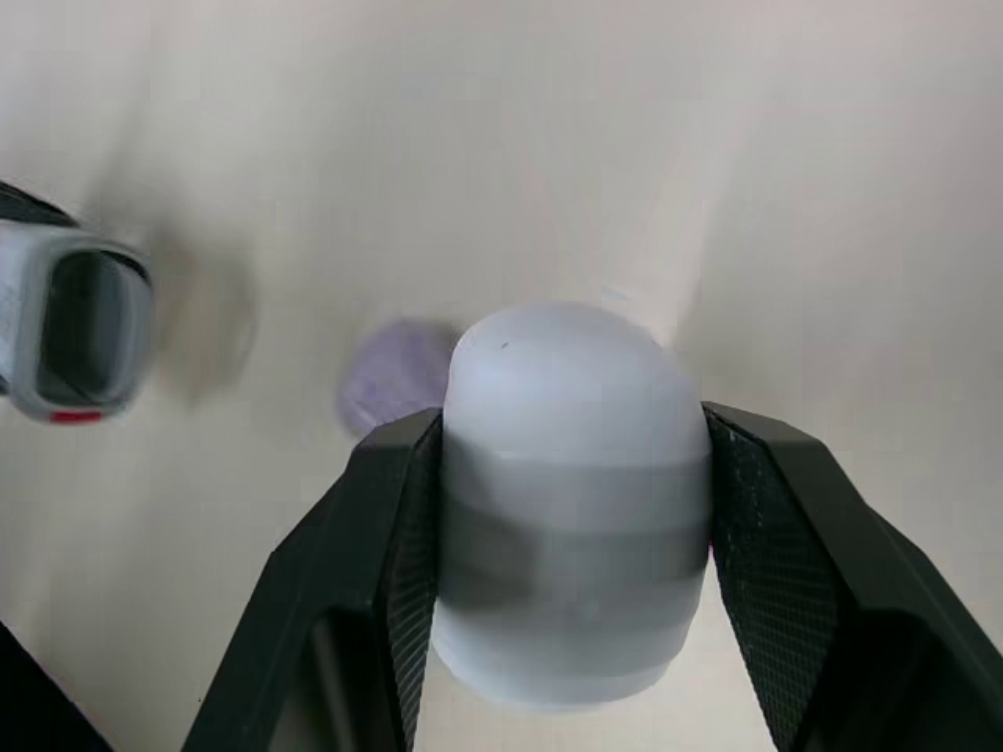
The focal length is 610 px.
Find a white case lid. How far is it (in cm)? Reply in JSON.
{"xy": [571, 503], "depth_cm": 7.7}
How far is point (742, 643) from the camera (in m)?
0.079
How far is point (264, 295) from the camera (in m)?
0.256
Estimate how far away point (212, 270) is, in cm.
27.3
